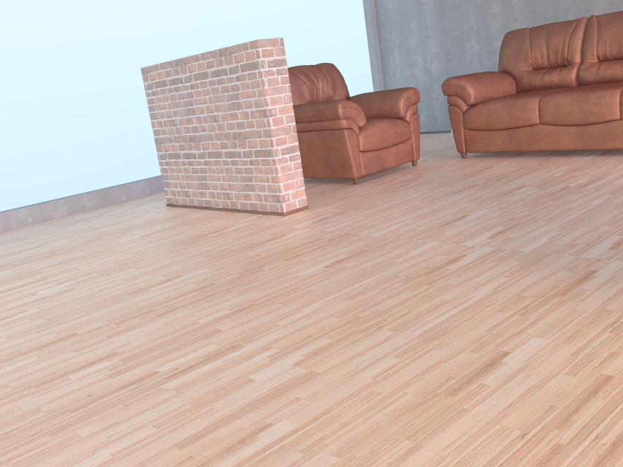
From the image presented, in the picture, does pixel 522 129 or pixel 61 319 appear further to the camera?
pixel 522 129

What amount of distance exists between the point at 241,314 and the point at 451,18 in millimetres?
5537

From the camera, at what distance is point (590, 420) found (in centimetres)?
136

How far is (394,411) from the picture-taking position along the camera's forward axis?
1502mm

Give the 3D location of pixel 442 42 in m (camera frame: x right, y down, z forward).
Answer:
(1.44, -2.10, 7.02)

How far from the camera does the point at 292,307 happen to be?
230 centimetres

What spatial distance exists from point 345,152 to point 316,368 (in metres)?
2.99

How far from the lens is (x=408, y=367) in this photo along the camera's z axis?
1.71 m

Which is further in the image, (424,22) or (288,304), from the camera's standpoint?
(424,22)

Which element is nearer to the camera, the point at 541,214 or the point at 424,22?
the point at 541,214

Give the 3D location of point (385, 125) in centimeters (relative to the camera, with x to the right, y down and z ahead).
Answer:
(56, -81, 481)

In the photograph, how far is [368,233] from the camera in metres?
3.20

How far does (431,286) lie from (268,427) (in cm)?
99

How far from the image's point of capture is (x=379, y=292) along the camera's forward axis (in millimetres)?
2321

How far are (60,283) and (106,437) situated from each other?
1711 mm

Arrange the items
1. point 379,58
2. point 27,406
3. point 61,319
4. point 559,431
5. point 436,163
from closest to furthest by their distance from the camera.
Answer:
1. point 559,431
2. point 27,406
3. point 61,319
4. point 436,163
5. point 379,58

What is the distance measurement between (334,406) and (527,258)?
4.01 feet

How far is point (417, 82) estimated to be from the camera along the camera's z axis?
291 inches

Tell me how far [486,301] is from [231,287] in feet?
3.43

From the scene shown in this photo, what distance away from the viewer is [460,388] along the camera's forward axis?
61.6 inches

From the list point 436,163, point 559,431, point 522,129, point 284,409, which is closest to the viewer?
point 559,431

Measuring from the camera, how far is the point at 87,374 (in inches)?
77.3

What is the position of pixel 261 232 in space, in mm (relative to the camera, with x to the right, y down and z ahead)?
(-280, -4, 3565)
